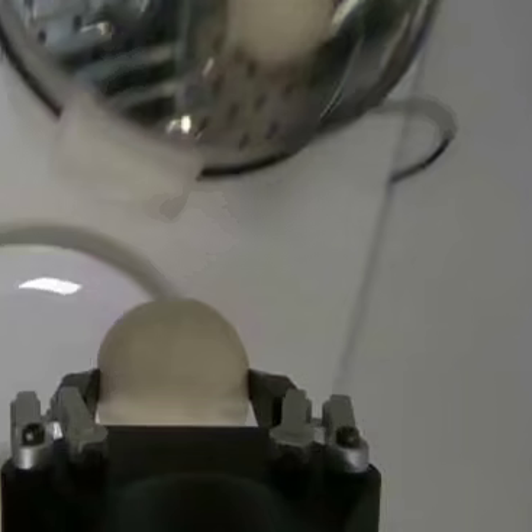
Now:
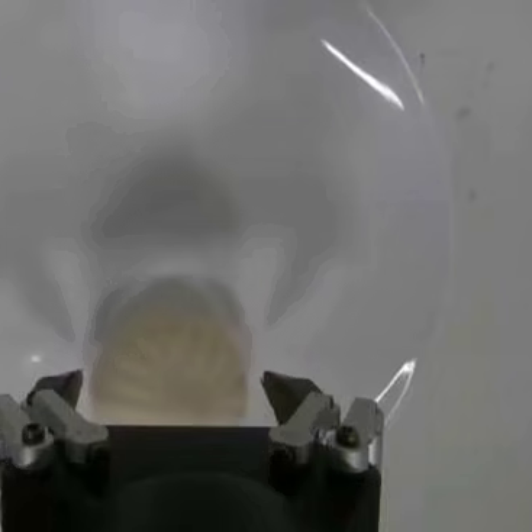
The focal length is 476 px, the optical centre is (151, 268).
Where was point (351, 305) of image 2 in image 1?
hidden
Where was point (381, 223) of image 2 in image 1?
hidden
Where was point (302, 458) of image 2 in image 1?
on the gripper
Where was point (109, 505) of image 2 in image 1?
on the gripper
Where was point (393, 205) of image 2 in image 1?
hidden
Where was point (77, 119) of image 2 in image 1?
[16, 339]
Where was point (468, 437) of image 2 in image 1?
out of view
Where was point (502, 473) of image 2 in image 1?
out of view
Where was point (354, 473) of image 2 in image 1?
on the gripper
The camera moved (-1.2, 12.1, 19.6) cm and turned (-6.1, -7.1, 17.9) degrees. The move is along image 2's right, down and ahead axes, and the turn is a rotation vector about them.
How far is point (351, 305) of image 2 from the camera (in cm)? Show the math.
In image 1: hidden, so can't triangulate
Depth ≈ 26.1 cm
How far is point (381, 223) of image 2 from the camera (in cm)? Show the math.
In image 1: hidden, so can't triangulate
Depth ≈ 25.8 cm
